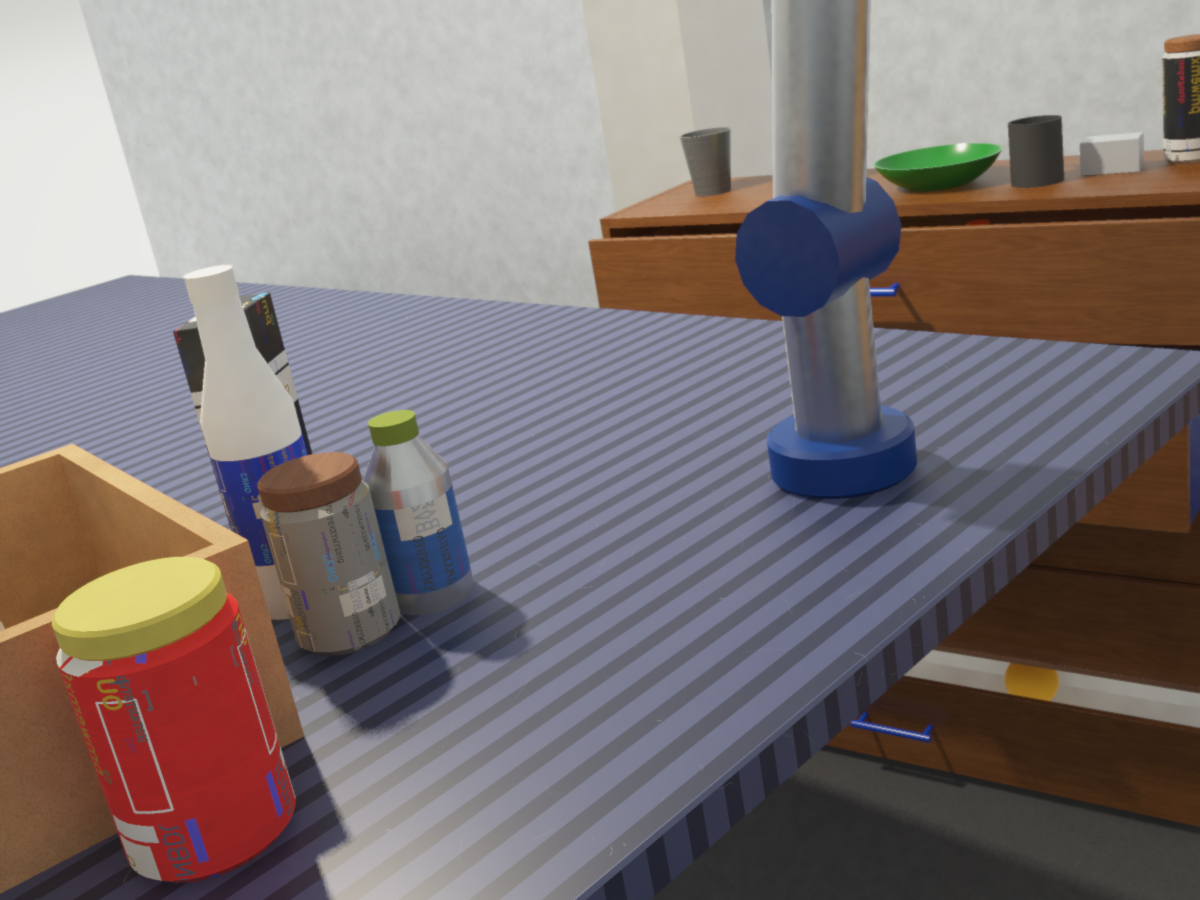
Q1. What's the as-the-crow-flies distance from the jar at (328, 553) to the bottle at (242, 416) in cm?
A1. 11.3

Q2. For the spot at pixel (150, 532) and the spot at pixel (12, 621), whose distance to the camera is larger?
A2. spot at pixel (12, 621)

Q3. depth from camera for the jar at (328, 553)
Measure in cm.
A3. 75.7

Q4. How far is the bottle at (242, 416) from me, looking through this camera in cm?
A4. 80.0

